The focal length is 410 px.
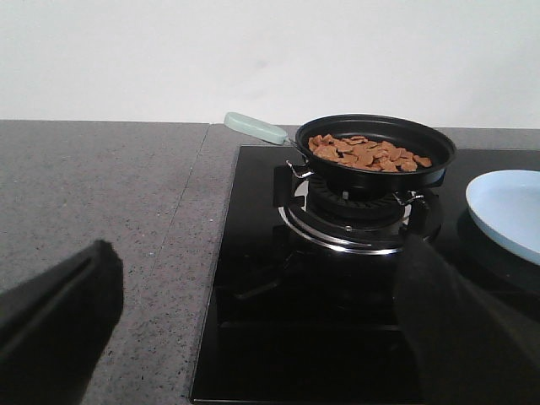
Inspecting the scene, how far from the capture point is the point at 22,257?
0.405 metres

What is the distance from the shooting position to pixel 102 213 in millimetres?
475

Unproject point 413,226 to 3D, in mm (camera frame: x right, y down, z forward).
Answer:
(139, 41, 402)

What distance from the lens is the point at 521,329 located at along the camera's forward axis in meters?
0.070

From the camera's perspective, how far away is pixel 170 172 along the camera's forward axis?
56.3 cm

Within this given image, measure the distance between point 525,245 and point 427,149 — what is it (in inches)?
5.45

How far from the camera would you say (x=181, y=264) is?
1.310ft

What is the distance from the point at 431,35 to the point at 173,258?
522 millimetres

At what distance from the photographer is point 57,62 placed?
0.674m

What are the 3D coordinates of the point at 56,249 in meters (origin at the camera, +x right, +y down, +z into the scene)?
(-0.215, 0.065, 0.417)

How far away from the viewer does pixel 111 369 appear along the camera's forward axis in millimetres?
300

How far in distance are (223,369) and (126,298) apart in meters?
0.117

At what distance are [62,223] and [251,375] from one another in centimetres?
28.6

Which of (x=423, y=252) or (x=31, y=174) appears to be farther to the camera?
(x=31, y=174)

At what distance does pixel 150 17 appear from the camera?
63.8 centimetres

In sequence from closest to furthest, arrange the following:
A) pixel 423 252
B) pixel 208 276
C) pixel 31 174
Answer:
pixel 423 252
pixel 208 276
pixel 31 174

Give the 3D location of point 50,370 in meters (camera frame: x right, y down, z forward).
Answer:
(-0.039, 0.033, 0.073)

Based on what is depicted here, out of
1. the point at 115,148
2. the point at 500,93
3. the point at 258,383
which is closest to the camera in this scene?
the point at 258,383

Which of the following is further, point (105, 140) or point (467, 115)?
point (467, 115)

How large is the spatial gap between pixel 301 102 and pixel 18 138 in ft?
1.493

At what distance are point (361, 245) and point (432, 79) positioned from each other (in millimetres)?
405

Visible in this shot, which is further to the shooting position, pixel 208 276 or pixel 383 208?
pixel 383 208

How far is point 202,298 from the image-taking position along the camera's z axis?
1.186 ft
